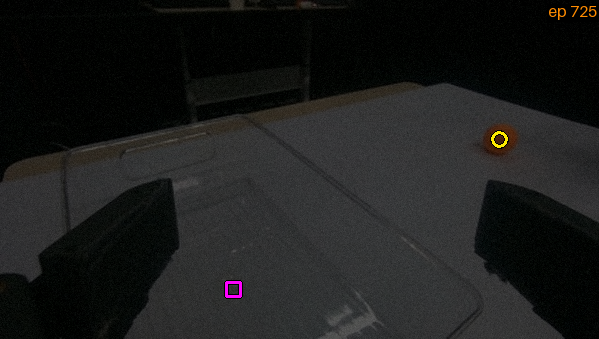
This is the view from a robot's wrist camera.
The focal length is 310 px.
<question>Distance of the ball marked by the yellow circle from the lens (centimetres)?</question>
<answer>40.4 cm</answer>
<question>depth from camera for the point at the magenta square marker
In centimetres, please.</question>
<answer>23.0 cm</answer>
